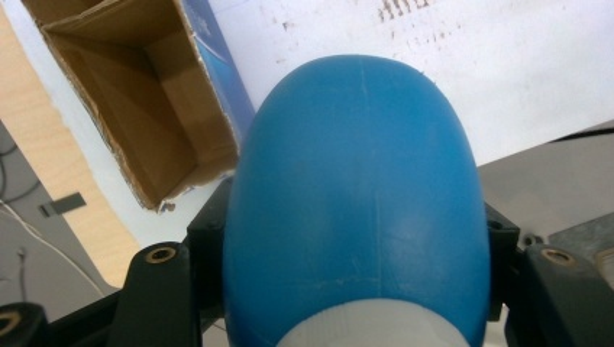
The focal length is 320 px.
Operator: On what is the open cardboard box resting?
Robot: On a white surface.
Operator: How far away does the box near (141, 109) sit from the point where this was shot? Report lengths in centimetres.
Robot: 31 centimetres
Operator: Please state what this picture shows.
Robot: The picture shows a smooth, rounded blue object with a white section, held close to the camera between black gripper parts above a table with an open cardboard box.
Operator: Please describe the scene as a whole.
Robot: A large, rounded blue object with a white area at its lower end fills the centre of the view, with black gripper parts on either side of it. Behind it, an open, empty cardboard box with a brown interior rests on a white surface with some brown marks. A light wooden edge and a grey floor with cables are visible at the left.
